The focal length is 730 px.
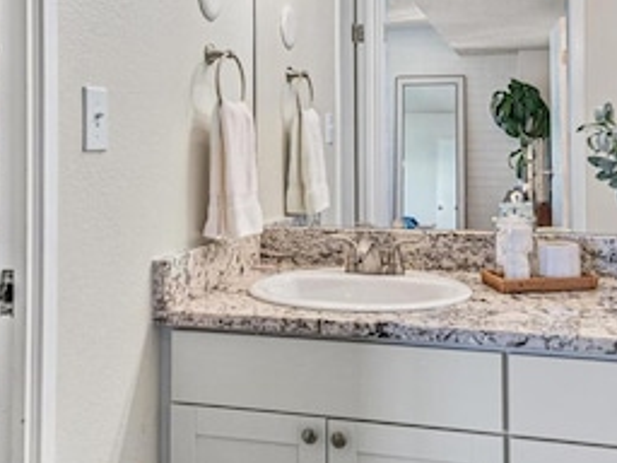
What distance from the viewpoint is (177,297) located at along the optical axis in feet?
5.55

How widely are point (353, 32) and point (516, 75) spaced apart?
488 millimetres

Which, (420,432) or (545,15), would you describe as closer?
(420,432)

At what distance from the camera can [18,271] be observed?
129 cm

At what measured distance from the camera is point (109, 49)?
4.65ft

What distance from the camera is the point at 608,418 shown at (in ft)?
4.54

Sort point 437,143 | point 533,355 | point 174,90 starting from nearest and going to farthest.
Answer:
1. point 533,355
2. point 174,90
3. point 437,143

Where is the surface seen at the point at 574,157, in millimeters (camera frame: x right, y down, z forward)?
(714, -200, 1903)

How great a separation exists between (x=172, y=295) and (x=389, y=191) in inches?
28.1

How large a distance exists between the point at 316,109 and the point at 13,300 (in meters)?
1.10

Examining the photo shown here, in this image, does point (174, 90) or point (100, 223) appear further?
point (174, 90)

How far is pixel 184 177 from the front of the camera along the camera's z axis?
5.75 ft

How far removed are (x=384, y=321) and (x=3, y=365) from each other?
0.69 meters

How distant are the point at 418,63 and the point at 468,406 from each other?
37.8 inches

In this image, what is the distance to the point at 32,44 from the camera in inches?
48.6

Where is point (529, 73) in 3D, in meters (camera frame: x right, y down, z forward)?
(0.60, -0.43, 1.89)

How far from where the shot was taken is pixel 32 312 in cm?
129

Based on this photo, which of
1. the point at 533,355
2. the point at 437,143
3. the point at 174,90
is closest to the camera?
the point at 533,355

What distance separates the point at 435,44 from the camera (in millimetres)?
1963

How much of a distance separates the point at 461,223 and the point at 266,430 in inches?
30.9

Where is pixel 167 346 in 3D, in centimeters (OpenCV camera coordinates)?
(-30, 24, 168)

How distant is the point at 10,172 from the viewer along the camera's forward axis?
126cm
